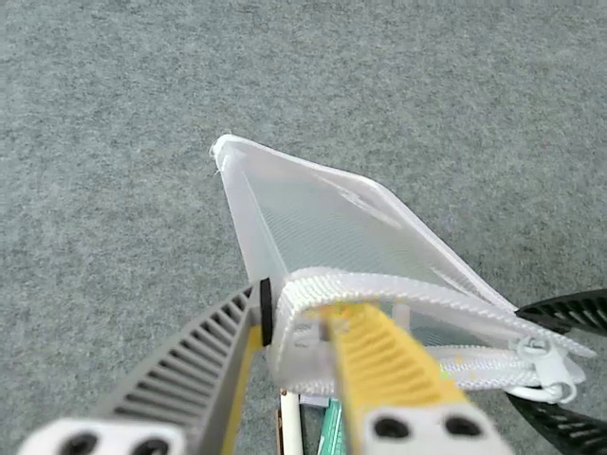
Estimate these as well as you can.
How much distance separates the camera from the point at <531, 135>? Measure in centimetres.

37.3 cm

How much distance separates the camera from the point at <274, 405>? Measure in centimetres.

24.7 cm

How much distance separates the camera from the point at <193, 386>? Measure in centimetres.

8.6 cm

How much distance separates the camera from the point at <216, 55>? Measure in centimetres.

34.9 cm

